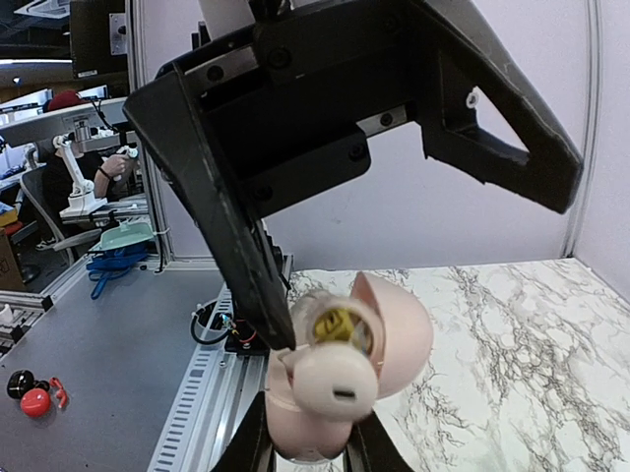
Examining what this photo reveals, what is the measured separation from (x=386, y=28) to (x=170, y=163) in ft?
0.269

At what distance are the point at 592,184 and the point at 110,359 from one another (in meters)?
1.081

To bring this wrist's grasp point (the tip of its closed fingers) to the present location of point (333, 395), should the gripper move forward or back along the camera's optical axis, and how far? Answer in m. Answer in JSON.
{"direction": "back", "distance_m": 0.034}

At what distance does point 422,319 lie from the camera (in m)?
0.068

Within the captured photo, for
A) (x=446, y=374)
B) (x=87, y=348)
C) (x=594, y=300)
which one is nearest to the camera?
(x=446, y=374)

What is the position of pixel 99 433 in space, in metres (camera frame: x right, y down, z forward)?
(-0.257, 0.249, 0.318)

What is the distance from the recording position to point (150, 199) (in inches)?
27.37

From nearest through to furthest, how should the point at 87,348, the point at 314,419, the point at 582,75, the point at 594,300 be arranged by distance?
the point at 314,419, the point at 87,348, the point at 594,300, the point at 582,75

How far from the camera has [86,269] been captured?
2.358ft

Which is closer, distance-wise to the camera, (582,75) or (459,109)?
(459,109)

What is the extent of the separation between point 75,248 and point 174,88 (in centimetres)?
140.0

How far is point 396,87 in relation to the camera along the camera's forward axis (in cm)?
12.1

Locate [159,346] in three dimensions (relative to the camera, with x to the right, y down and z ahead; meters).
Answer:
(-0.231, 0.178, 0.481)

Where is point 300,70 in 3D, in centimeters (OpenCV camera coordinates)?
(-0.2, -5.3, 10.1)

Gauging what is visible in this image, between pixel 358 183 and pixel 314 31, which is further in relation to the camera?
pixel 358 183

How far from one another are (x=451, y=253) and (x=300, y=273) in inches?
14.02

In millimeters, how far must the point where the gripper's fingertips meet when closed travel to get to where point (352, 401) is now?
38

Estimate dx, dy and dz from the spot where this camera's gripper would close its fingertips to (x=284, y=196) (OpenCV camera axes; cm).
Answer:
(-1.0, -6.6, 3.9)

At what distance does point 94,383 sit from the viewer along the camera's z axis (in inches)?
15.50

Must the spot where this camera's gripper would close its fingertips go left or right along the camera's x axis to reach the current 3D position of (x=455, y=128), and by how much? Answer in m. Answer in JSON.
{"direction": "right", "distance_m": 0.052}

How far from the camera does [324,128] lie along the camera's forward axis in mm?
126

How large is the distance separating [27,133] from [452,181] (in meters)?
1.026

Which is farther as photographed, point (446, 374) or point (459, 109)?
point (446, 374)

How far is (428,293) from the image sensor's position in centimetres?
59.5

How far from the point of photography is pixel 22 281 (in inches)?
79.27

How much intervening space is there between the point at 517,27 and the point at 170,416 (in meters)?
0.943

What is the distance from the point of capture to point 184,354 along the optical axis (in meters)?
0.468
